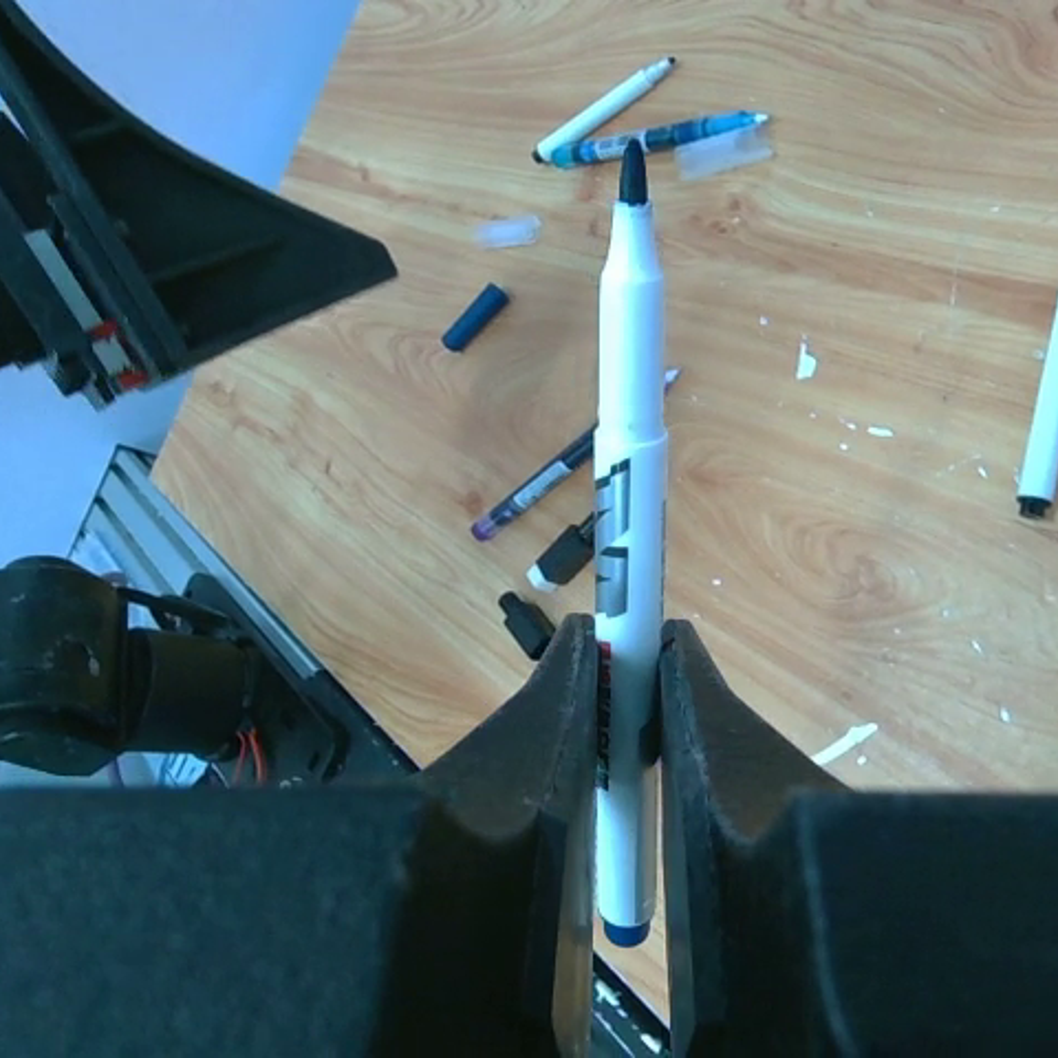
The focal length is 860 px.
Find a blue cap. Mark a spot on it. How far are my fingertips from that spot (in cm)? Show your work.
Where the fingertips would meet: at (602, 636), depth ≈ 14.9 cm
Blue cap: at (486, 307), depth ≈ 42.3 cm
Ahead = object depth - fingertip depth = 42.3 - 14.9 = 27.4 cm
Right of the fingertips ≈ -6.9 cm
Down from the fingertips ≈ -12.6 cm
Distance = √(ahead² + right² + down²) = √(27.4² + (-6.9)² + (-12.6)²) = 30.9 cm
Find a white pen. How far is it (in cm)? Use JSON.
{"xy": [1039, 474], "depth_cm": 24.8}
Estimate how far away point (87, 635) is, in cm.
37.9
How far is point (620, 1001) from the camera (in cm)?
29.9
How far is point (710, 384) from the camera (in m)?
0.34
